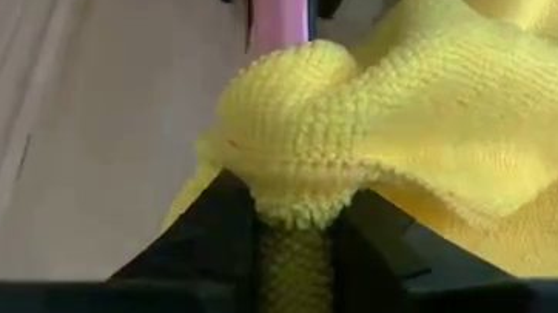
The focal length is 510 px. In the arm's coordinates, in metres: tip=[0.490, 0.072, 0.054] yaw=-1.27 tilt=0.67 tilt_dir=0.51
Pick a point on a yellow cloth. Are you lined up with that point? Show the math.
Yellow cloth: at (529, 107)
Spot straight below the gripper: (294, 183)
Error right in the picture: about 0.052 m
Error up in the picture: about 0.016 m
Picture right, in the arm's axes = (cos(yaw), sin(yaw)) = (cos(-1.27), sin(-1.27)) = (0.296, -0.955)
Picture up, in the arm's axes = (-sin(yaw), cos(yaw)) = (0.955, 0.296)
Move = error right * picture right + error up * picture up = 0.052 * (0.296, -0.955) + 0.016 * (0.955, 0.296) = (0.031, -0.045) m
Target = tip + move = (0.490, 0.072) + (0.031, -0.045) = (0.521, 0.027) m
Length of the move = sqrt(0.031^2 + (-0.045)^2) = 0.055 m
Lined up (within 0.02 m)? 0.055 >= 0.02, so no
